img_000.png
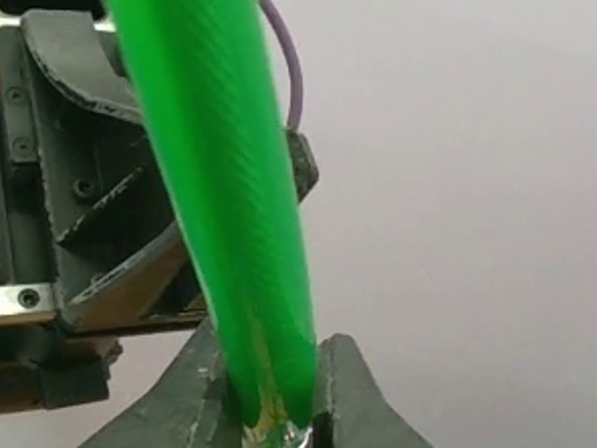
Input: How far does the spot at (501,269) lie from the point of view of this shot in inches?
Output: approx. 32.4 inches
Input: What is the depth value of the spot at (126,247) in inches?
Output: approx. 9.2 inches
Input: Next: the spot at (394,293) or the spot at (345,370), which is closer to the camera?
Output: the spot at (345,370)
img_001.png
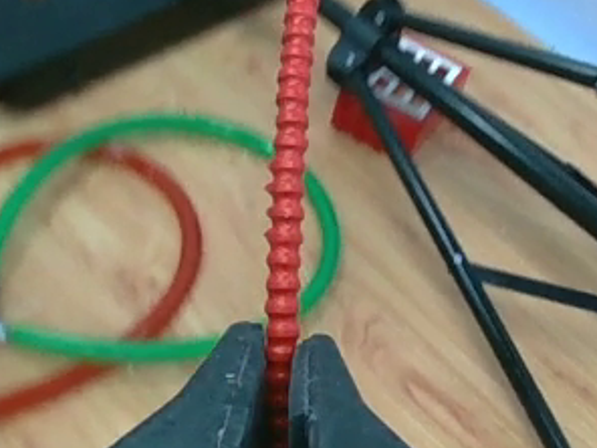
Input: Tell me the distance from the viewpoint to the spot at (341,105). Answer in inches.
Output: approx. 23.9 inches
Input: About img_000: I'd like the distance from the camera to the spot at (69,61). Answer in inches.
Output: approx. 9.9 inches
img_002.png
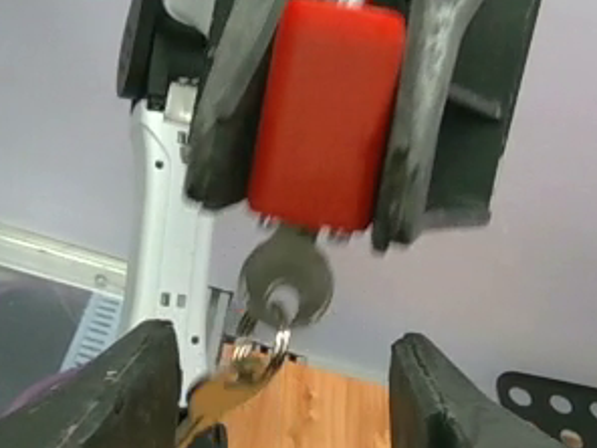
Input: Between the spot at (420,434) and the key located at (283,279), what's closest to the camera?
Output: the spot at (420,434)
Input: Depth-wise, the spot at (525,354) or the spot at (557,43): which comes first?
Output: the spot at (557,43)
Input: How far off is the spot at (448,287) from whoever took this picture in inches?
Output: approx. 34.1 inches
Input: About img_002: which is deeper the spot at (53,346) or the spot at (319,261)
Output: the spot at (53,346)
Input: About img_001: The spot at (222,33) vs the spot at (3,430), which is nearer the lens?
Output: the spot at (3,430)
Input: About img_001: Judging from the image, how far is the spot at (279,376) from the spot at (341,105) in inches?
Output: approx. 19.7 inches
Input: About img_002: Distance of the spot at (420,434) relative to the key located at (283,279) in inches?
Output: approx. 1.5 inches
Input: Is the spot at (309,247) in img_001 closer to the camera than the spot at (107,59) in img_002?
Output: yes
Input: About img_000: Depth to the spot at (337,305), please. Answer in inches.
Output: approx. 31.7 inches
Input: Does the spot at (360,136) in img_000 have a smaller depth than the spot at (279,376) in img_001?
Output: no
